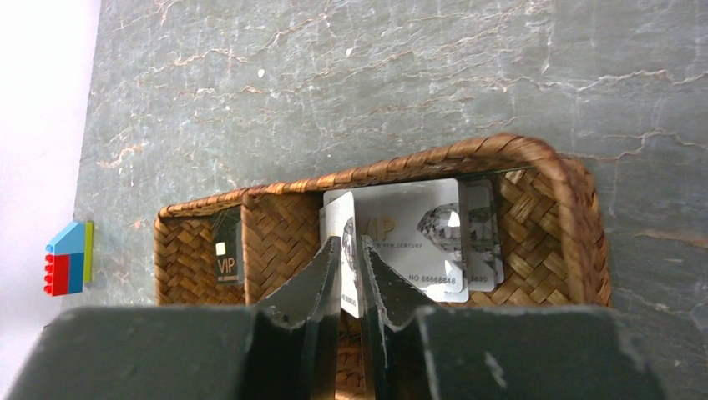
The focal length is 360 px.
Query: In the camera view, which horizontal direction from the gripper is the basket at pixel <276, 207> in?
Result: left
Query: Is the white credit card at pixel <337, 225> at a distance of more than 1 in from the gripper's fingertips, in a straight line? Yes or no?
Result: yes
